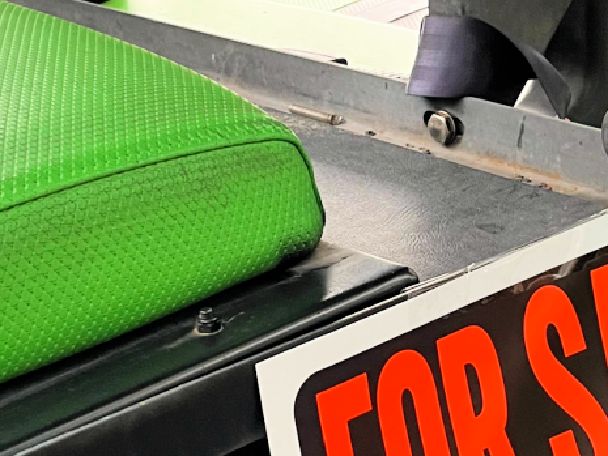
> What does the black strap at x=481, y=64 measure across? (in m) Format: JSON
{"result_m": 0.05}
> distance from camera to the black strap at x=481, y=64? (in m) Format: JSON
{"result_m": 1.36}
